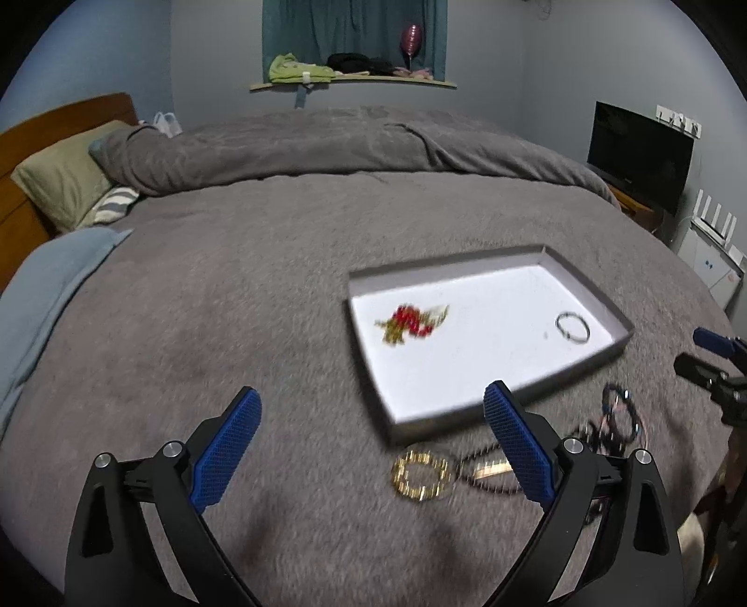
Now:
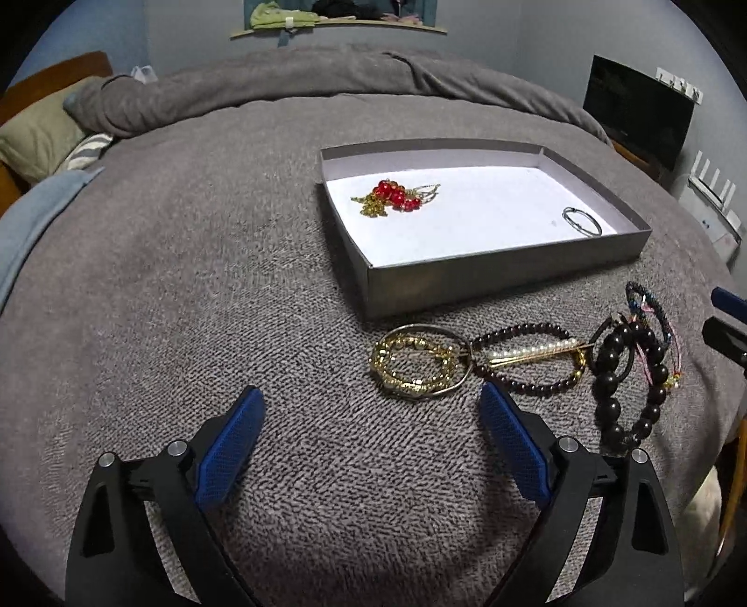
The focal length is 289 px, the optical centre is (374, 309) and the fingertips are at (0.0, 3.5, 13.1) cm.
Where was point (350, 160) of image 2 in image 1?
[373, 279]
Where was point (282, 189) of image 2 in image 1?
[314, 307]
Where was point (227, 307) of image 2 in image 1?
[284, 428]
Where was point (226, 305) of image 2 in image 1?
[283, 426]
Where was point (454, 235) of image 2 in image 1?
[459, 361]
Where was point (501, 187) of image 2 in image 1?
[504, 297]
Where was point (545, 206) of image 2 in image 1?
[541, 313]
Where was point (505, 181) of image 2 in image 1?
[508, 288]
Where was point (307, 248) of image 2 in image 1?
[341, 375]
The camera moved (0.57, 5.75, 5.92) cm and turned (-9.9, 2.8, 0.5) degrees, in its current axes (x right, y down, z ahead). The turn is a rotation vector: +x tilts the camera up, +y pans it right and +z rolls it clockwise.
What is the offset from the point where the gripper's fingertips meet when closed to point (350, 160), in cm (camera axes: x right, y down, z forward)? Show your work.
Same point in image 1: (373, 279)
Lens distortion: too large to triangulate
Estimated depth ≈ 25.6 cm
Right of the camera ≈ -2.3 cm
Down from the camera ≈ -14.6 cm
Offset = (right, down, depth) - fingertips = (-2.3, -14.6, 25.6) - (0.0, 3.5, 13.1) = (-2.3, -18.1, 12.5) cm
Between the fingers? no
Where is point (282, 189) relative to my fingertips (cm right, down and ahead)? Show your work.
Same point in image 1: (314, 307)
Lens distortion: too large to triangulate
Estimated depth ≈ 24.7 cm
Right of the camera ≈ -8.7 cm
Down from the camera ≈ -11.3 cm
Offset = (right, down, depth) - fingertips = (-8.7, -11.3, 24.7) - (0.0, 3.5, 13.1) = (-8.7, -14.8, 11.6) cm
Between the fingers? no
